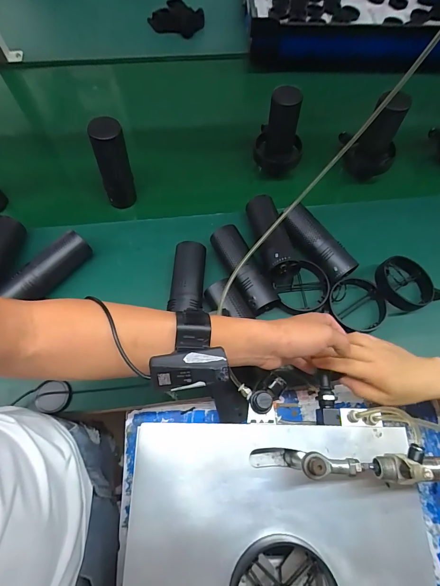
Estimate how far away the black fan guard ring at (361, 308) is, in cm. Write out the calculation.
Edges: (328, 306), (386, 306)
Real span ≈ 10.1 cm
Span in pixels = 386 - 328 = 58 px
Focal length ≈ 320 px
Distance = focal length × real span / span in pixels = 320 × 10.1 / 58 = 55.7 cm
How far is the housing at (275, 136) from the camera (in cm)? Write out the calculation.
Edges: (295, 86), (271, 176)
Real span ≈ 18.1 cm
Span in pixels = √((295 - 271)² + (176 - 86)²) = 93 px
Distance = focal length × real span / span in pixels = 320 × 18.1 / 93 = 62.3 cm
